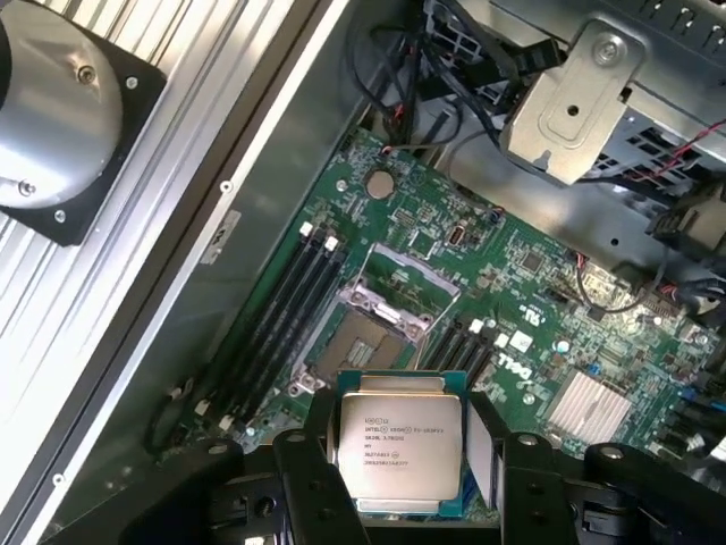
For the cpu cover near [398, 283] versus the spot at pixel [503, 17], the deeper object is the cpu cover near [398, 283].
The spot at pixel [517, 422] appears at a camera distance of 32.0 cm.
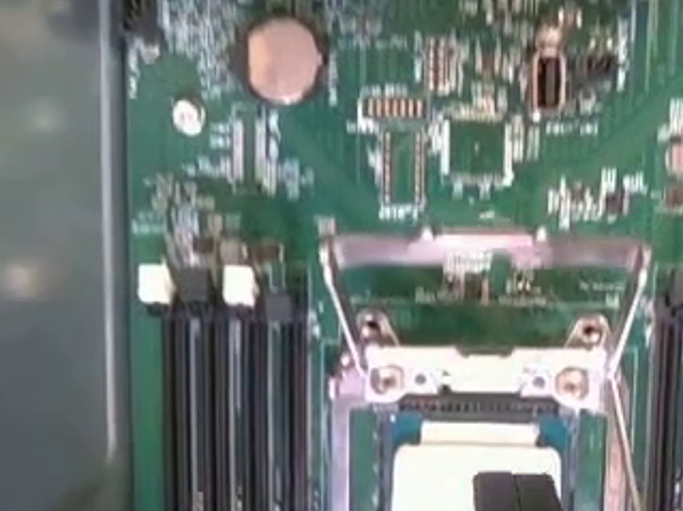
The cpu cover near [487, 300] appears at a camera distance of 21.0 cm.
